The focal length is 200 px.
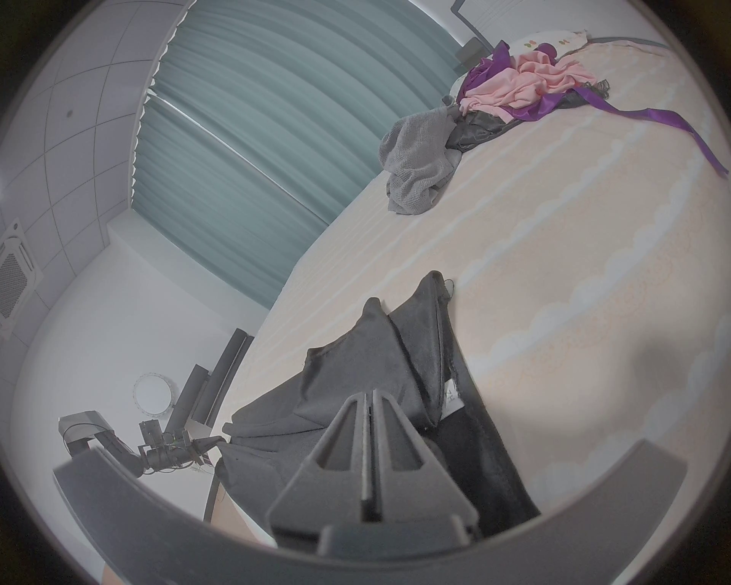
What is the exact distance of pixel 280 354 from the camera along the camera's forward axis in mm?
459

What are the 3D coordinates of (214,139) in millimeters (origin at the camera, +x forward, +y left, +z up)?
(1184, 1327, 1347)

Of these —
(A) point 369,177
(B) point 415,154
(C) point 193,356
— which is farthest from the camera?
(C) point 193,356

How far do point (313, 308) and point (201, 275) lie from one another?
247.4 cm

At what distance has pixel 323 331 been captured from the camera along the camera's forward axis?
0.327 metres

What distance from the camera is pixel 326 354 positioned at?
23.9 cm

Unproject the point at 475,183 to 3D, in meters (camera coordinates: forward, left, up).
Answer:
(0.222, -0.147, 0.144)

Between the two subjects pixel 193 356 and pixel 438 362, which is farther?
pixel 193 356

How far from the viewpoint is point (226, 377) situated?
1.762m

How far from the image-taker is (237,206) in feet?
5.479

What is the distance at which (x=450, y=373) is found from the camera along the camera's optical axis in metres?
0.117

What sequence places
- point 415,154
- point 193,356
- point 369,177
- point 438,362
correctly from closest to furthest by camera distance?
point 438,362, point 415,154, point 369,177, point 193,356

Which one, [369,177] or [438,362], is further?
[369,177]

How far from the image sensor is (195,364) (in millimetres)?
1632

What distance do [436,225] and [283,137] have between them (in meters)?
1.702

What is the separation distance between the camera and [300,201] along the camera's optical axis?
1.615m

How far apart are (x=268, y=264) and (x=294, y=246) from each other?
1.225ft

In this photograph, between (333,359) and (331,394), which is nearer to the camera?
(331,394)

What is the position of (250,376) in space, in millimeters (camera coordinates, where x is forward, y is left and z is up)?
(610, 406, -297)

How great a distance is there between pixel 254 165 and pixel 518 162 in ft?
6.342

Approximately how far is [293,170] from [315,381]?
1.734 meters

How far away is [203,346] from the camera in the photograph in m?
1.821

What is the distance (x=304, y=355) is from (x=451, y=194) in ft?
1.153
